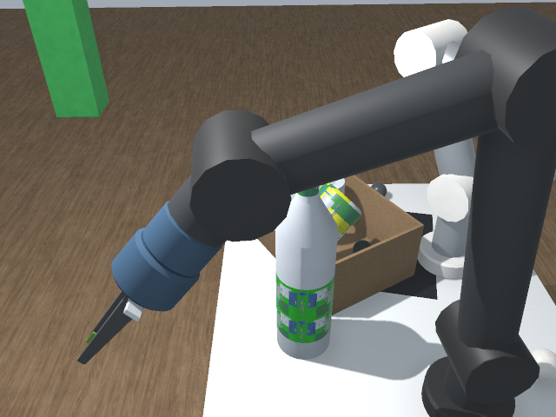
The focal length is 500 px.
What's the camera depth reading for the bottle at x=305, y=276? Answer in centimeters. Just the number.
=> 69
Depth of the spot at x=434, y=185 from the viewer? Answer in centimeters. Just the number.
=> 88
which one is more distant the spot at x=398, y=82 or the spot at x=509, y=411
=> spot at x=509, y=411
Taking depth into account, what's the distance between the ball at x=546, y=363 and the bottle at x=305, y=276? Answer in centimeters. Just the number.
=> 39
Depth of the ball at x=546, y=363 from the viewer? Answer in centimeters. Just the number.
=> 74
